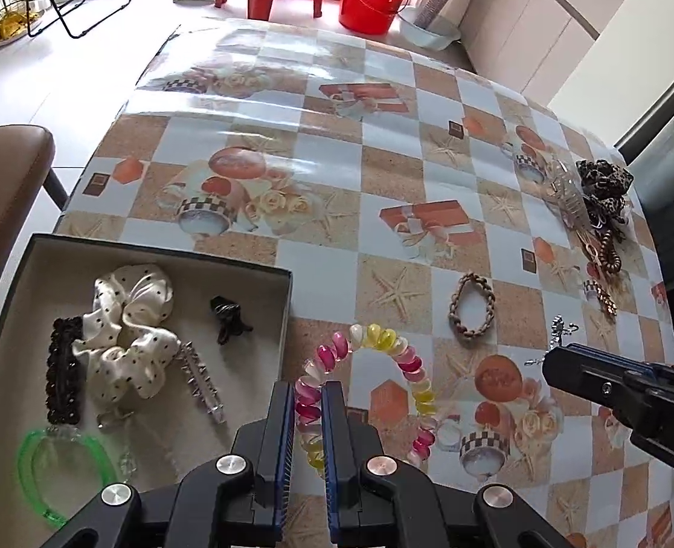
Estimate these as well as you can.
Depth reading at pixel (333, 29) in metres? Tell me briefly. Looks like 1.46 m.
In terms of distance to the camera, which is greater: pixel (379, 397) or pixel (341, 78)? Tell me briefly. The more distant is pixel (341, 78).
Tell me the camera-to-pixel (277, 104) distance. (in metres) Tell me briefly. That's 0.37 m.
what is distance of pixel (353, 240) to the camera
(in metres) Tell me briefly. Around 0.32 m.
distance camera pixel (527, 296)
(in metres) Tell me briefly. Pixel (527, 296) sits about 0.34 m away.
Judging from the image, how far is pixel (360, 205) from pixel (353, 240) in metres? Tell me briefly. 0.04 m
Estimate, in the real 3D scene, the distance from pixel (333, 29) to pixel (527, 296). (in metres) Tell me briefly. I'd say 1.62 m.
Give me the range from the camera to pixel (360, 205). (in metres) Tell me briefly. About 0.33 m from the camera.
